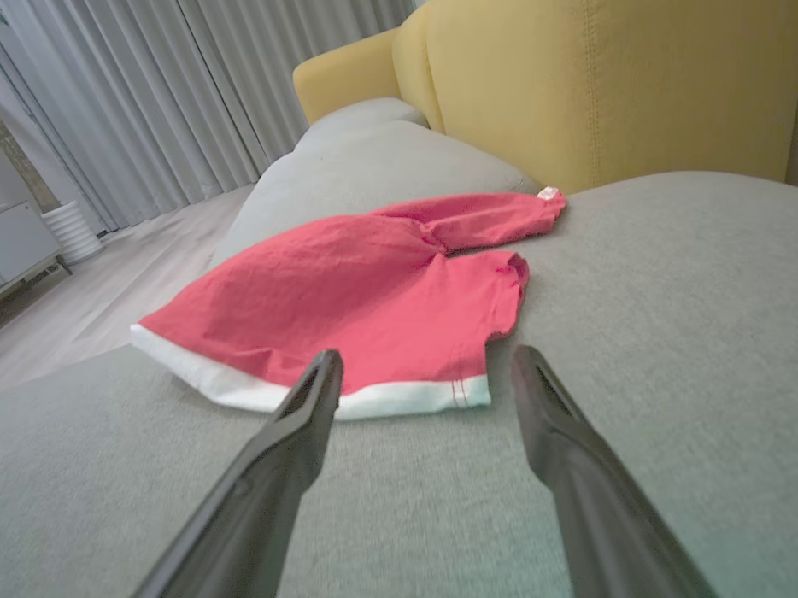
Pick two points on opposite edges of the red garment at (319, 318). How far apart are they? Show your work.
True span ≈ 24.6 cm
Opposite edges: (134, 341), (523, 293)
Span in the image = √((523 - 134)² + (341 - 293)²) = 392 px
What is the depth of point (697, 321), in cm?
21.6
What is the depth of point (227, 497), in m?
0.07
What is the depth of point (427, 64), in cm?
144.8
